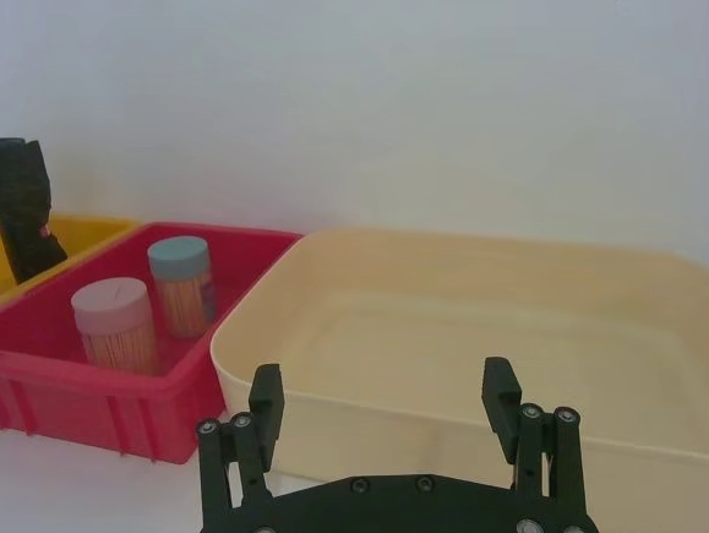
| 3D dist pixel x=315, y=229 to pixel x=407, y=392 | 19.8 cm |
| the cream tub at pixel x=382, y=392 camera range | 34.6 cm |
